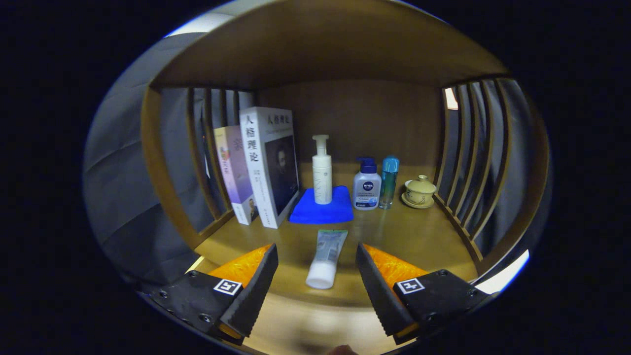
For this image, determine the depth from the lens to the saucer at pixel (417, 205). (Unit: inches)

Somewhere near 13.6 in.

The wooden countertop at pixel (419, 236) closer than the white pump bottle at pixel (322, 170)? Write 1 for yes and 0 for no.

1

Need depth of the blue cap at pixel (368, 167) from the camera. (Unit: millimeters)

Roughly 330 mm.

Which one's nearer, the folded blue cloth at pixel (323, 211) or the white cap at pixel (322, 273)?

That would be the white cap.

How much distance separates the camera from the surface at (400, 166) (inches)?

Its depth is about 16.1 in.

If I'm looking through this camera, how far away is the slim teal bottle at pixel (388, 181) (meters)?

About 0.341 m.

